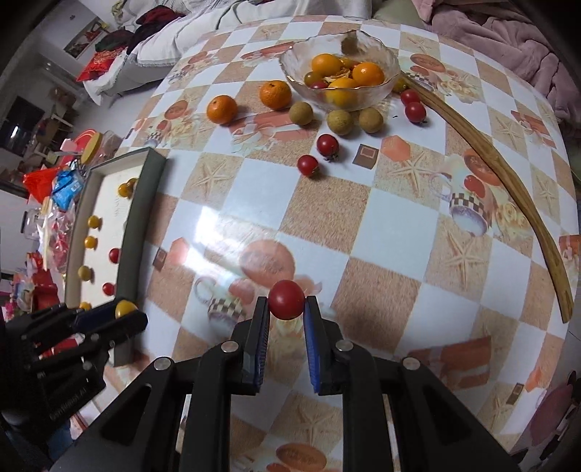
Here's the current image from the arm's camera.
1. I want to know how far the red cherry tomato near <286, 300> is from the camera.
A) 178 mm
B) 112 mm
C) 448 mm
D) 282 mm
B) 112 mm
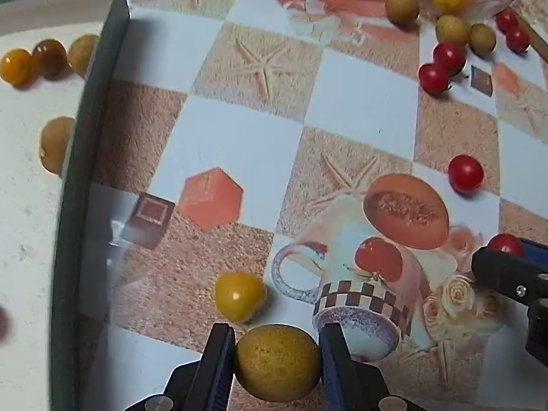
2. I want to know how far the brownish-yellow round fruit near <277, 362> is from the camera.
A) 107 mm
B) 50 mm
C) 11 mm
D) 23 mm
A) 107 mm
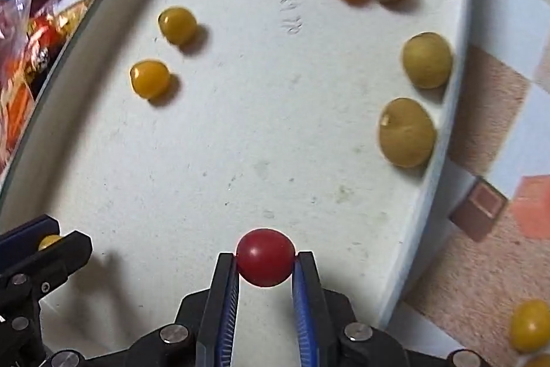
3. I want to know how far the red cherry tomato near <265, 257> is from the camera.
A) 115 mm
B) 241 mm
A) 115 mm
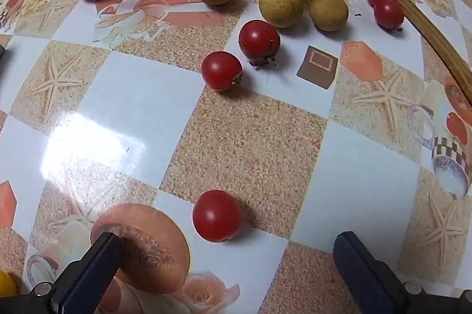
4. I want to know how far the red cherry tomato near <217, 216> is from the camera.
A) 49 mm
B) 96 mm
B) 96 mm
